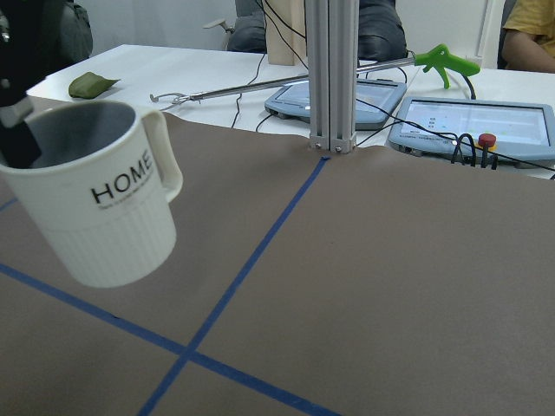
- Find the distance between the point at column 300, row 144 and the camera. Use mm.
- Roughly 652 millimeters from the viewpoint.
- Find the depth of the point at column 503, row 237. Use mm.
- Estimated at 450 millimeters.
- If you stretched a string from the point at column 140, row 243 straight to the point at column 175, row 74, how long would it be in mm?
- Close to 1163 millimeters.
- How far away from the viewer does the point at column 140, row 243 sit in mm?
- Somewhere near 263 millimeters.
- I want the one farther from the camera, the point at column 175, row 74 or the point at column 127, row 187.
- the point at column 175, row 74
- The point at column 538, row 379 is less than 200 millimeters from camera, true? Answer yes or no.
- no
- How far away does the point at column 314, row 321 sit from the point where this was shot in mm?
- 383 millimeters from the camera.
